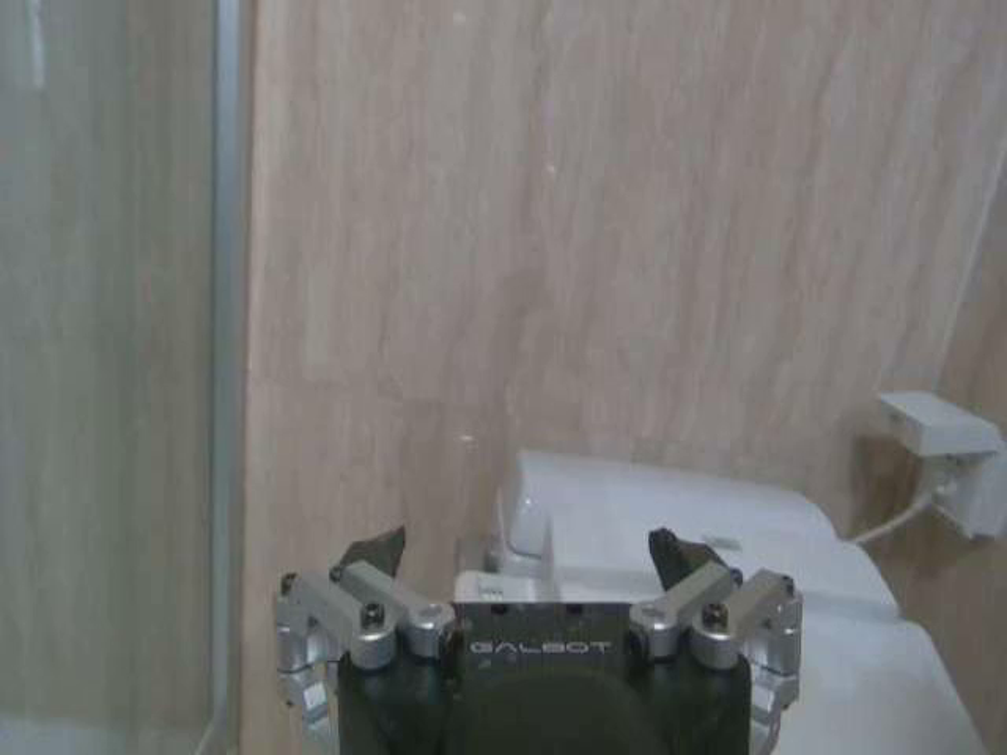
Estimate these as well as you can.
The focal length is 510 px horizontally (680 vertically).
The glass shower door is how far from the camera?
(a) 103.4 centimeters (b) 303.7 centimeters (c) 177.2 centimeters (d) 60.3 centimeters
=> (d) 60.3 centimeters
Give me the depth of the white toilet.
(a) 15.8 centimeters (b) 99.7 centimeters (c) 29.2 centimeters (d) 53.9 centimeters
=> (d) 53.9 centimeters
